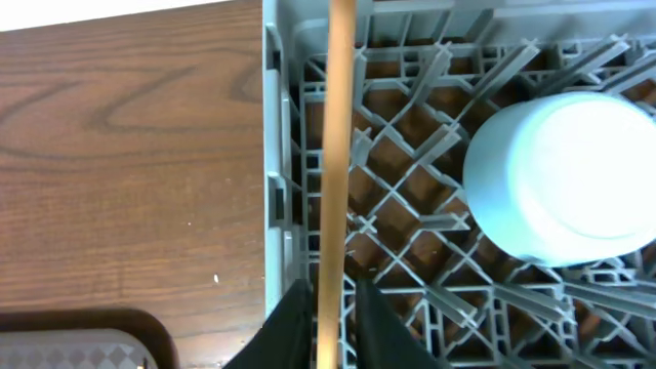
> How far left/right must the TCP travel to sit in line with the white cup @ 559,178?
134 millimetres right.
